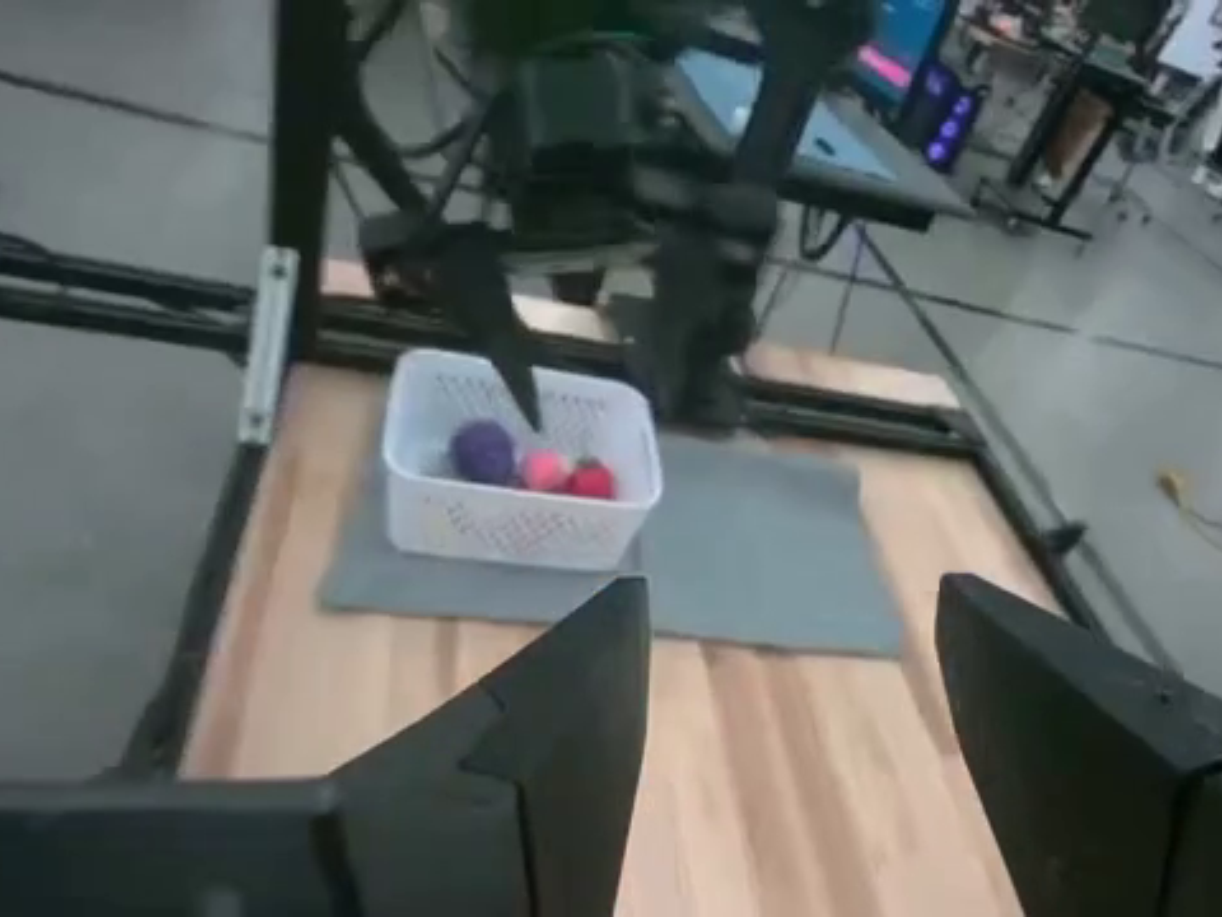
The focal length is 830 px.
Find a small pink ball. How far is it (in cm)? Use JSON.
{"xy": [548, 469], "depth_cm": 67.3}
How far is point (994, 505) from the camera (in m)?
0.923
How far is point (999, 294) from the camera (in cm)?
403.1
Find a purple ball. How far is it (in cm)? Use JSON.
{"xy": [479, 444], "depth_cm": 63.8}
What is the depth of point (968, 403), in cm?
309.7
